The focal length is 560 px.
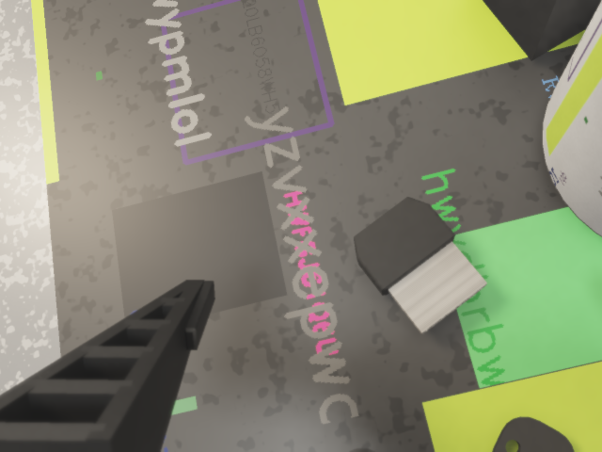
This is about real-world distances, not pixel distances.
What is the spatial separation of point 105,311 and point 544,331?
13.5cm

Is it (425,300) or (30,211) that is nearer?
(425,300)

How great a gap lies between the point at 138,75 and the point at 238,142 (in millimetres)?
47

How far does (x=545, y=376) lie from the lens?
0.157 m

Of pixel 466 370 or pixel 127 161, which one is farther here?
pixel 127 161

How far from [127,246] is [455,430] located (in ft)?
0.386

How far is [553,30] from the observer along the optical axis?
169 mm

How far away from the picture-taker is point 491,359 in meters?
0.161

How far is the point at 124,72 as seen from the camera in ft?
0.681

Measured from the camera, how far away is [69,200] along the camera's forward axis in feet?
0.648

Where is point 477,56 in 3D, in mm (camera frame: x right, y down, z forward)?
(59, -57, 186)

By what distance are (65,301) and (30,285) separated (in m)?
0.015

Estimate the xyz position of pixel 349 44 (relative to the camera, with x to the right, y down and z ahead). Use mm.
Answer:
(17, -63, 196)

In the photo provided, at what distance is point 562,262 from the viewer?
0.540ft

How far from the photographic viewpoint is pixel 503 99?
18.1cm

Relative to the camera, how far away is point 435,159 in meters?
0.179

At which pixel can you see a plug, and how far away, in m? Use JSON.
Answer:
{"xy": [417, 263], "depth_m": 0.160}
